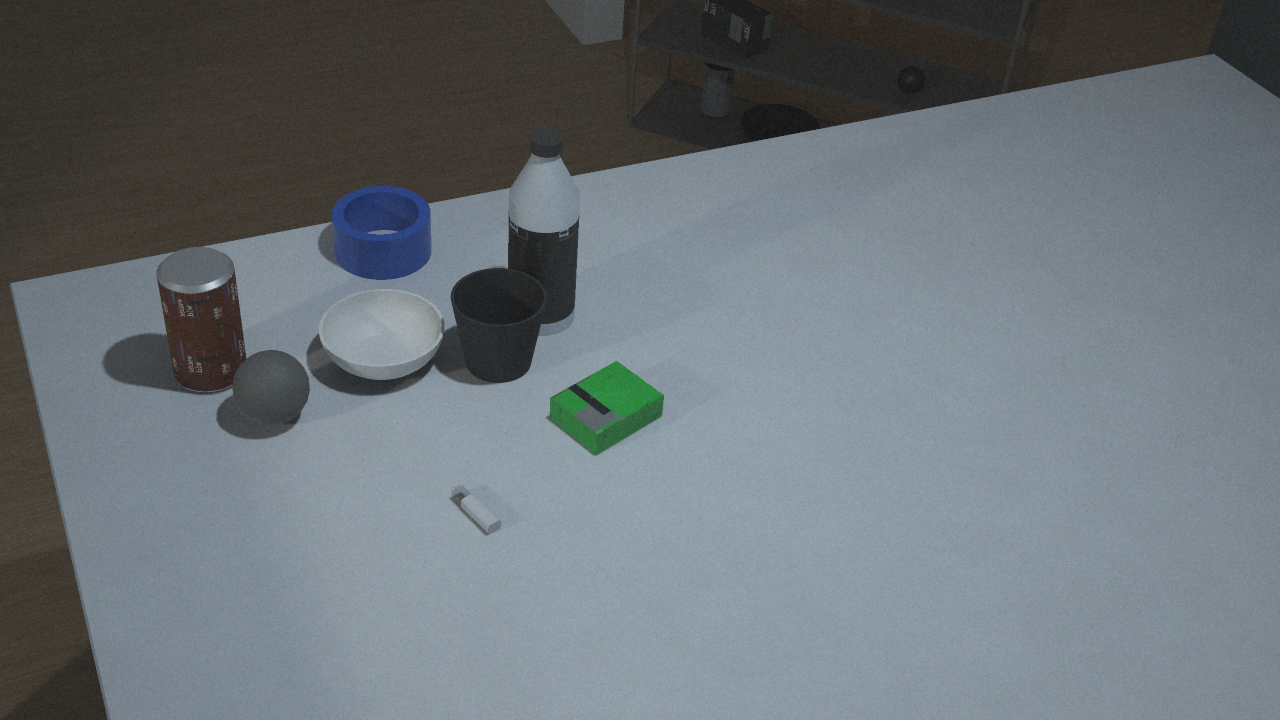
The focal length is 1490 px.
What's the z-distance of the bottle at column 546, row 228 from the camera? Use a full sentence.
From the viewpoint of this photo, the bottle at column 546, row 228 is 1.38 m away.
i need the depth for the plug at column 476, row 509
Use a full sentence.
The estimated depth of the plug at column 476, row 509 from the camera is 1.26 m.
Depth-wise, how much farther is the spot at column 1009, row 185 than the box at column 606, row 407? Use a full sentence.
Depth-wise, the spot at column 1009, row 185 exceeds the box at column 606, row 407 by 0.38 m.
